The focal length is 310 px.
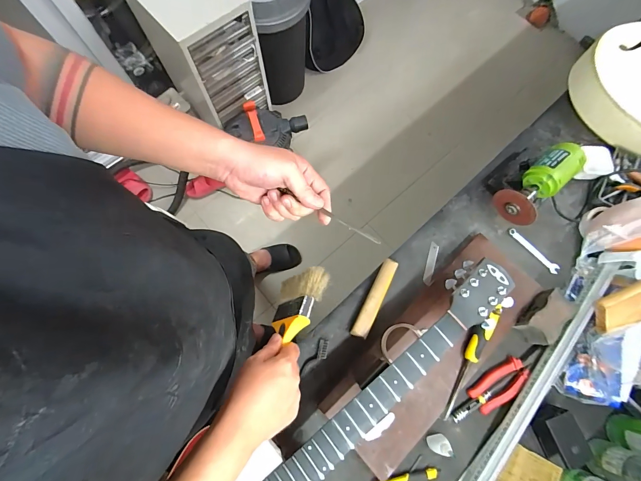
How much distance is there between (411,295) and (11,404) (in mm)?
645

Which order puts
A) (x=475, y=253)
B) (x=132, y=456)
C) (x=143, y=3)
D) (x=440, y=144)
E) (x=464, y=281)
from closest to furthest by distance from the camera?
(x=132, y=456)
(x=464, y=281)
(x=475, y=253)
(x=143, y=3)
(x=440, y=144)

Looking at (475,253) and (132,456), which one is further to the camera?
(475,253)

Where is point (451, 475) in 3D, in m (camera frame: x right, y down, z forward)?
(0.242, 0.435, 0.572)

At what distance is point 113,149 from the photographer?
0.376 meters

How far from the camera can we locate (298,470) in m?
0.467

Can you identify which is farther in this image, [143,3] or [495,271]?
[143,3]

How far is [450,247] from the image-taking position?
0.711 meters

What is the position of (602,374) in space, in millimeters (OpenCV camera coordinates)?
(531, 252, 583)

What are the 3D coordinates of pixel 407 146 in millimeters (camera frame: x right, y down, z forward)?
(470, -506, 1669)

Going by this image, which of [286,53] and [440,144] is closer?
[286,53]

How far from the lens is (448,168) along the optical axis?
1.673 metres

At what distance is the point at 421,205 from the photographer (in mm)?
1684

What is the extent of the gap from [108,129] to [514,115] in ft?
6.327

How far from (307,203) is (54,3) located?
1.304 m

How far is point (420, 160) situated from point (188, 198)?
121.2 cm

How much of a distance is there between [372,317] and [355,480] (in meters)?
0.296

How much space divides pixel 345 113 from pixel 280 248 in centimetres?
85.1

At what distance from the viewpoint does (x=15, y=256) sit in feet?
0.562

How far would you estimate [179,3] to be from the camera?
0.990 m

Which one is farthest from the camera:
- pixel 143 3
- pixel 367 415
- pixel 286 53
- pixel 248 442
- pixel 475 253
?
pixel 286 53

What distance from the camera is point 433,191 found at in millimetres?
1680

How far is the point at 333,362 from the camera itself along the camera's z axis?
2.160 feet
